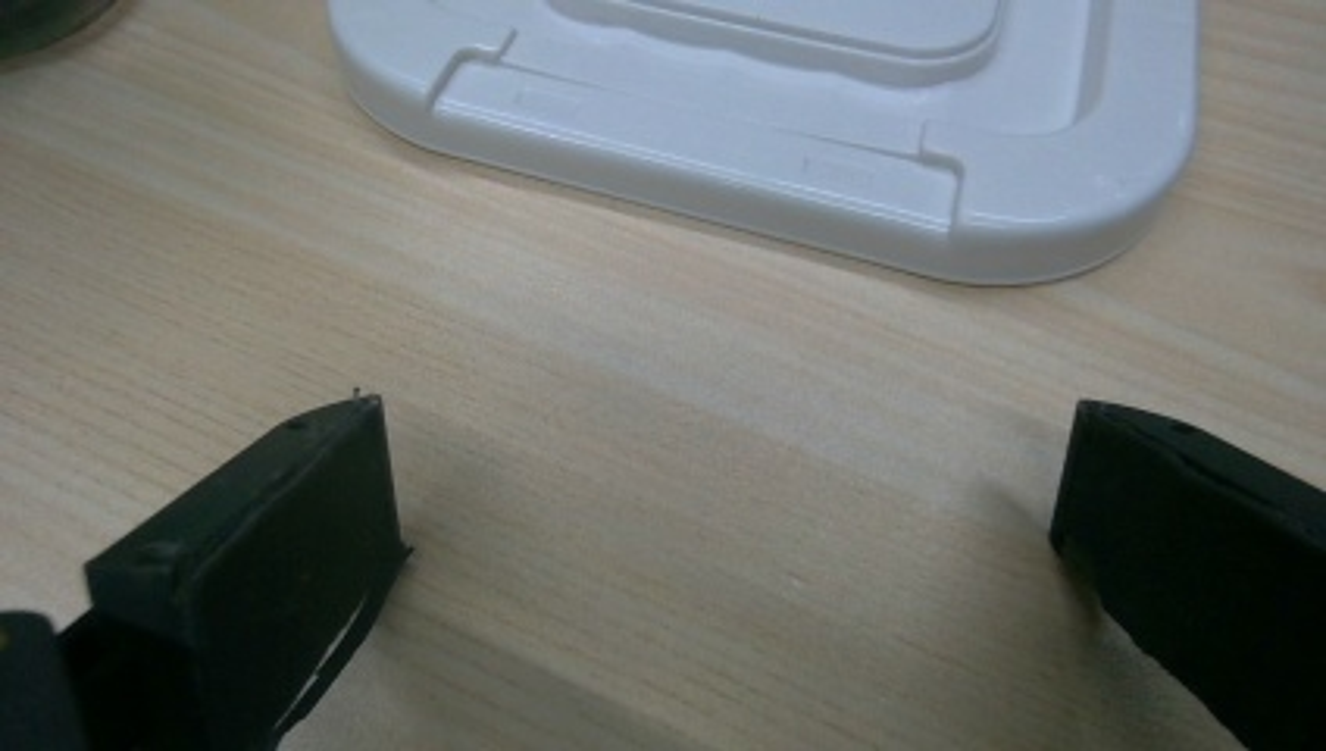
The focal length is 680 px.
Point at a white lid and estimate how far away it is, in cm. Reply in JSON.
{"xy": [946, 139], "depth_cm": 11.5}
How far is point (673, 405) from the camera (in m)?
0.11
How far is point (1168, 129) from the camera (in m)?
0.12
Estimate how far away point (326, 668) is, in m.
0.09
